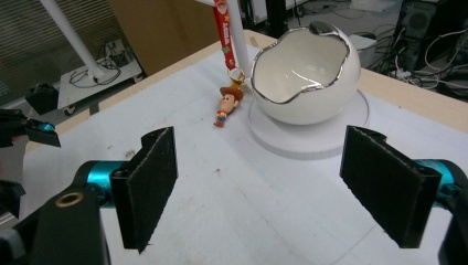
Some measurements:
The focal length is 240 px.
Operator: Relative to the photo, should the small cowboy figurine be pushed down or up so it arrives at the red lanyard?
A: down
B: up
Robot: B: up
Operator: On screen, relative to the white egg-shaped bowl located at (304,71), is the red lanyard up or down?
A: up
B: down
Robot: A: up
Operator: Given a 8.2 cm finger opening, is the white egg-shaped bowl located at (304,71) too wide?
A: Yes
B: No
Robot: A: Yes
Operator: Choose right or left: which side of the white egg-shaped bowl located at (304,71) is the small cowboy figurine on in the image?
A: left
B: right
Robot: A: left
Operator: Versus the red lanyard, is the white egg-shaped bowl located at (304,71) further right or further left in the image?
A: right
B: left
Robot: A: right
